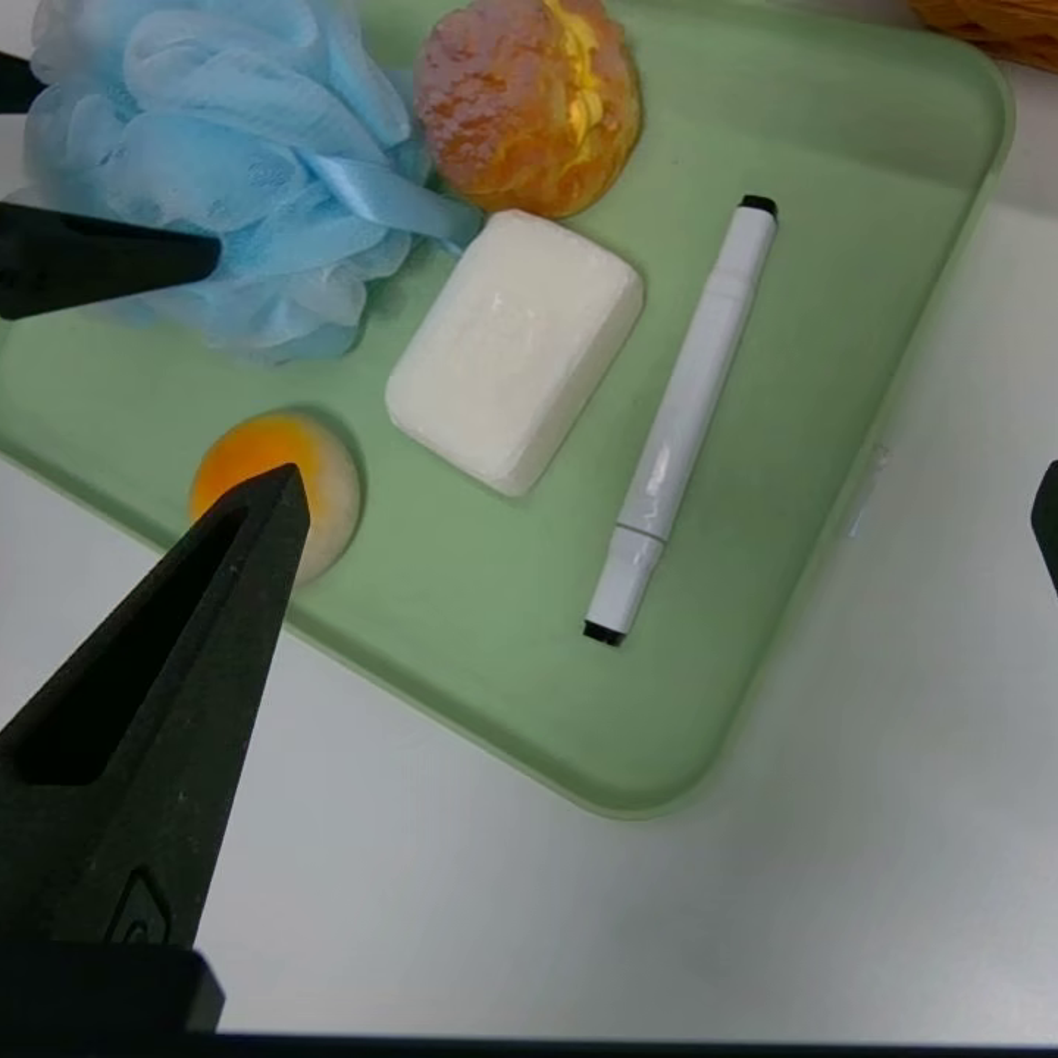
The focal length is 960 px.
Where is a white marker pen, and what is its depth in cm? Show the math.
Location: (645, 519)
Endpoints: (602, 641), (761, 197)
Size in pixels = sqrt((761 - 602)^2 + (641 - 197)^2) = 472 px
Physical size: about 15.2 cm
Distance from the camera = focal length * physical size / size in pixels = 960 * 15.2 / 472 = 30.9 cm
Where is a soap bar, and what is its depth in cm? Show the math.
Location: (535, 313)
Endpoints: (445, 458), (581, 237)
Size in pixels = sqrt((581 - 445)^2 + (458 - 237)^2) = 259 px
Physical size: about 8.6 cm
Distance from the camera = focal length * physical size / size in pixels = 960 * 8.6 / 259 = 31.9 cm
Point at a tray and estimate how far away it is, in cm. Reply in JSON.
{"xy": [835, 115], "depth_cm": 32.0}
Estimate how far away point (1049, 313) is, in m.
0.287
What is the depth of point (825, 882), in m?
0.278
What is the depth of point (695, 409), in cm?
30.3
